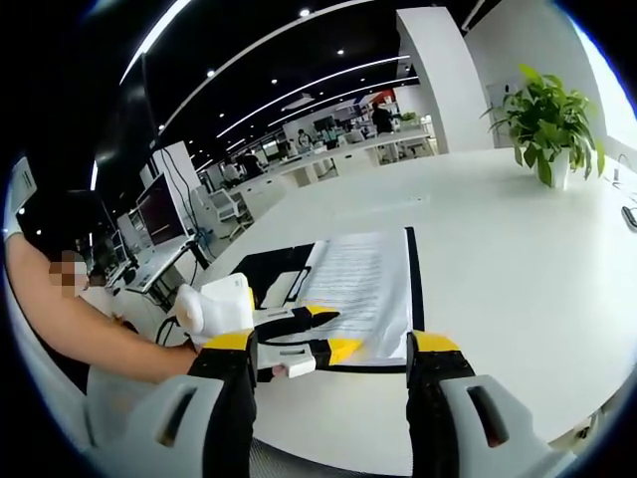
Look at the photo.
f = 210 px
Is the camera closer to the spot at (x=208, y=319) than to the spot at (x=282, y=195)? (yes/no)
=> yes
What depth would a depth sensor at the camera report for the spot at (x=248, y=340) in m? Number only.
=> 0.13
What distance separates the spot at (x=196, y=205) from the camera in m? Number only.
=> 3.33
